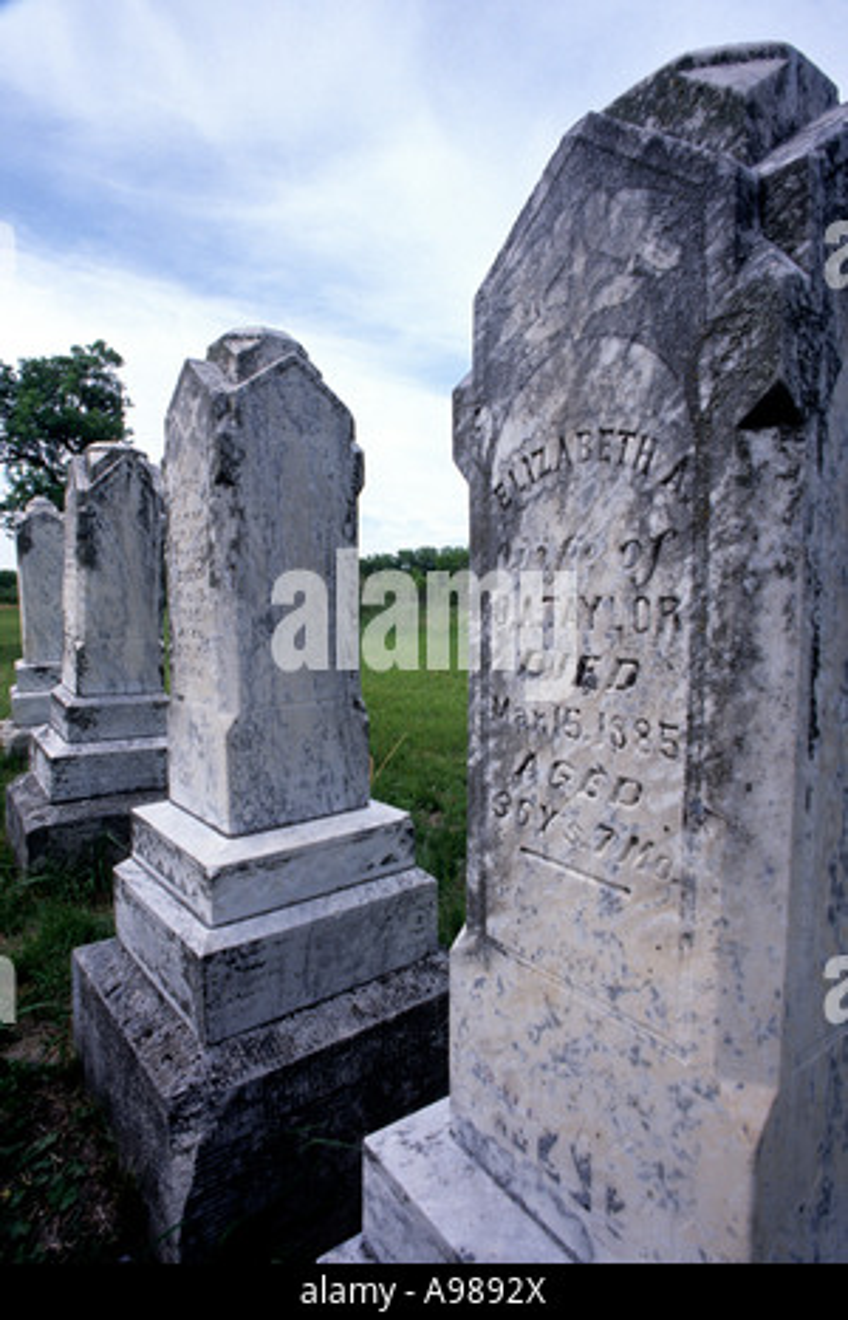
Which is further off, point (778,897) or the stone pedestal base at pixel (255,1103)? the stone pedestal base at pixel (255,1103)
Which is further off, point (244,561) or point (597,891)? point (244,561)
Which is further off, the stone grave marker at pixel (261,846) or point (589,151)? the stone grave marker at pixel (261,846)
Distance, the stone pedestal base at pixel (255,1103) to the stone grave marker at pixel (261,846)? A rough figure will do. 0.4 m
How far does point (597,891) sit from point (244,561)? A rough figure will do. 1.0 m
